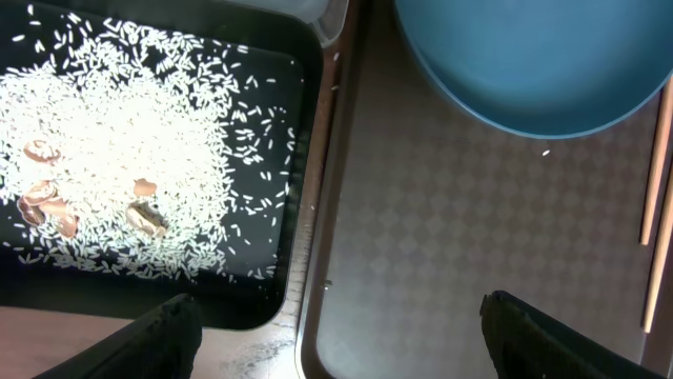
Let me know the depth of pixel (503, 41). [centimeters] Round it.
25 cm, roughly.
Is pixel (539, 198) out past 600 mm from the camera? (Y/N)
N
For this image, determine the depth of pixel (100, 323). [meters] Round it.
Roughly 0.23 m from the viewpoint.
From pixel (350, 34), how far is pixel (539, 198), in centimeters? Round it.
Around 19 cm.
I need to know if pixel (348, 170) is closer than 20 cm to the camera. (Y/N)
N
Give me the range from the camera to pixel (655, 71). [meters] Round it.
That's 0.22 m.
